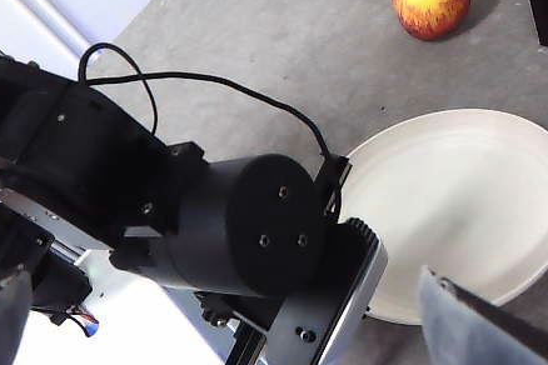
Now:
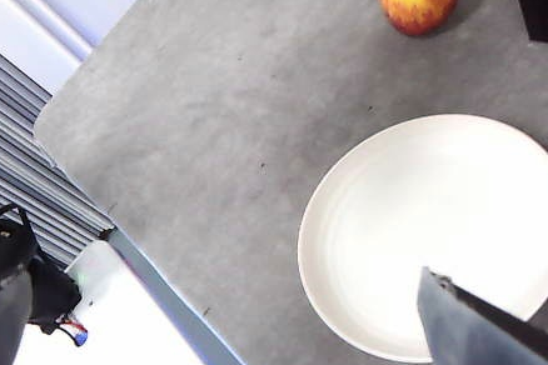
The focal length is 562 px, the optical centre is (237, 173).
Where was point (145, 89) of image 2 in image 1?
[156, 88]
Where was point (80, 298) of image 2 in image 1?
[91, 289]
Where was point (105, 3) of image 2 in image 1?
[110, 8]
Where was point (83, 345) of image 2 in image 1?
[93, 336]
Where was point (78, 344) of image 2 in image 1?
[88, 334]
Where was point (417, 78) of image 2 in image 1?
[429, 80]
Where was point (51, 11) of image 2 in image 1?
[57, 15]
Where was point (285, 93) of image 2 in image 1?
[298, 93]
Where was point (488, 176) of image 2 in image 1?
[500, 173]
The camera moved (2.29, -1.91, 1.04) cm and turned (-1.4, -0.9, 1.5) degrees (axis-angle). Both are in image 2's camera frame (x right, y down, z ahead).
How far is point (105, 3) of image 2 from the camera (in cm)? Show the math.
In image 1: (110, 8)
Lens distortion: small
With the camera's turn undone = (110, 8) rotated by (1.4, 0.9, -1.5) degrees = (114, -3)
Disparity in x = 114 - 105 = 9 px, too small to triangulate
Depth: about 151.2 cm
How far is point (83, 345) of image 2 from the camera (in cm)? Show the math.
In image 1: (93, 336)
Lens distortion: small
With the camera's turn undone = (93, 336) rotated by (1.4, 0.9, -1.5) degrees = (107, 324)
Disparity in x = 107 - 83 = 24 px
Pixels from centre = 107 - 237 = -130 px
Depth = (focal length * move right - pixels from centre * move ahead) / disparity = (562 * 2.29 - (-130) * 1.04) / 24 = (1286.98 - (-135.2)) / 24 = 1422.18 / 24 = 59.3 cm
